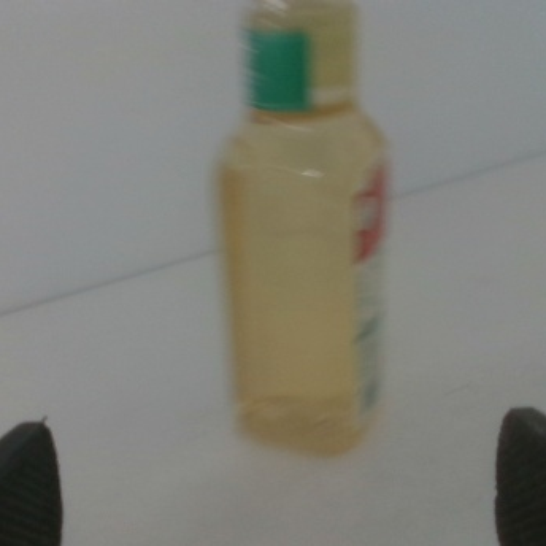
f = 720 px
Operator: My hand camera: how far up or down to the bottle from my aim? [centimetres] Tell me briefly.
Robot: 1.6 centimetres up in the tool frame.
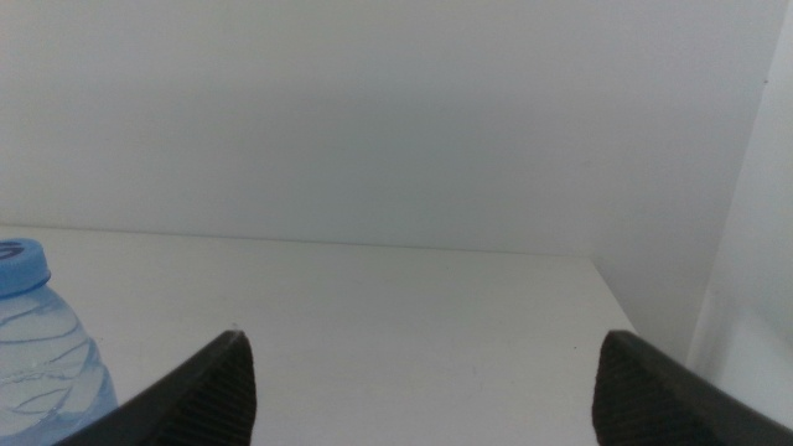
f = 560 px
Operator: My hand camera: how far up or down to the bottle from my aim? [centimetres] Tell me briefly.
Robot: 7.3 centimetres down in the tool frame.
